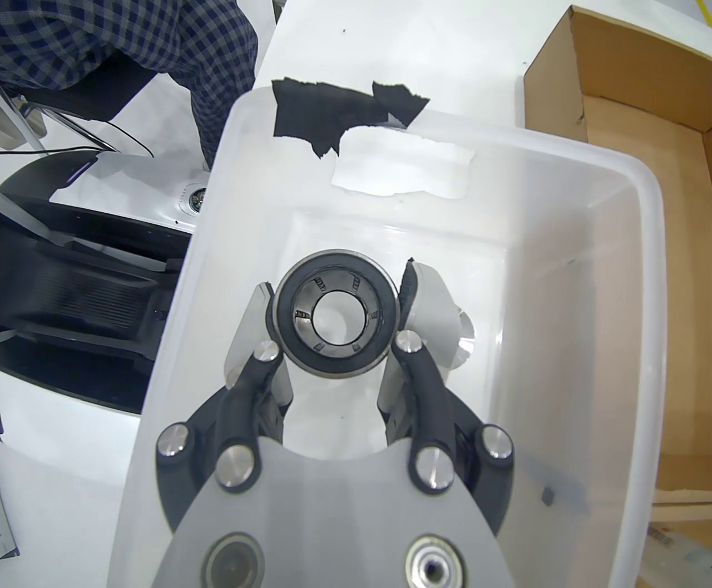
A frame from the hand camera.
point x=247, y=389 camera range	0.08 m
front-most of point x=582, y=488, point x=364, y=27	point x=582, y=488
farther one between point x=486, y=185 and point x=169, y=181	point x=169, y=181
farther from lens, point x=555, y=246 or point x=498, y=377	point x=498, y=377
